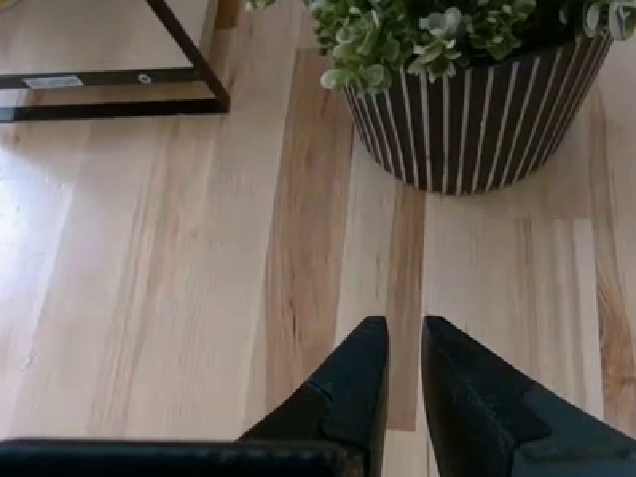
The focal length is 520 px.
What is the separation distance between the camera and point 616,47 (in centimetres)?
29.1

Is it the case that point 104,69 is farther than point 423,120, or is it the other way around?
point 104,69

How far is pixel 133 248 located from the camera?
319mm

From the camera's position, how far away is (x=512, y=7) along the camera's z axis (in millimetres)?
146

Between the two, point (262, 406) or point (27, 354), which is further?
point (27, 354)

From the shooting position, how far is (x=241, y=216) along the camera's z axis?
31.0 centimetres

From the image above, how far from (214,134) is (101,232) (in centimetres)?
9.1

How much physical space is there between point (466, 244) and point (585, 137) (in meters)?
0.092

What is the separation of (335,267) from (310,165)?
66mm

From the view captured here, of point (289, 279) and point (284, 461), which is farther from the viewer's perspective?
point (289, 279)

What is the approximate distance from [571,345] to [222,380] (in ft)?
0.592

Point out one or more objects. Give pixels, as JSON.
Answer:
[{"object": "potted plant", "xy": [469, 55]}]

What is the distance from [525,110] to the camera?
0.669ft

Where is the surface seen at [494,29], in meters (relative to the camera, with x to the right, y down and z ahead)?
(0.053, -0.062, 0.150)

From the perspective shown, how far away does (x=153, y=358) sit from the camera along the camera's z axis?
0.291 meters

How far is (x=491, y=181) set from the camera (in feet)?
0.869

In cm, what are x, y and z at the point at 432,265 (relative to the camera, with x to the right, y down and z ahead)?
(6.2, 1.5, 27.3)

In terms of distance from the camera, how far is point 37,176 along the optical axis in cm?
35.4
